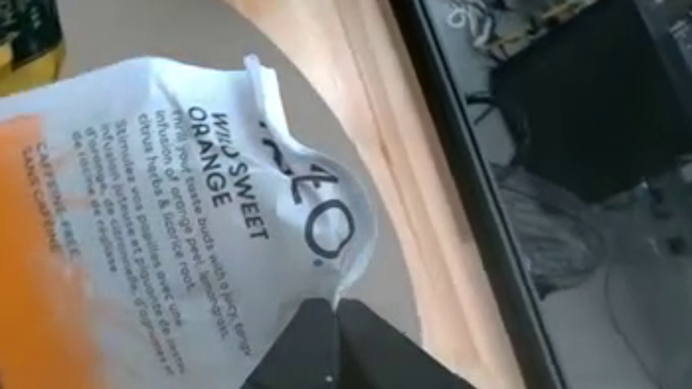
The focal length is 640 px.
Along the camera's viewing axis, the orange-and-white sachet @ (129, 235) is 10.3 cm out.
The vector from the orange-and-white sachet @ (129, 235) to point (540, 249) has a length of 126.2 cm.
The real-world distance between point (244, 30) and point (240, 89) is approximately 28.4 cm.
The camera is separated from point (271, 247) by 10.5 cm.
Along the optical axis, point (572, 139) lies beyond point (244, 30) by 194.6 cm.
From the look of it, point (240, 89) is 10.6 cm from the camera.
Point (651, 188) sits 289.1 cm from the camera.
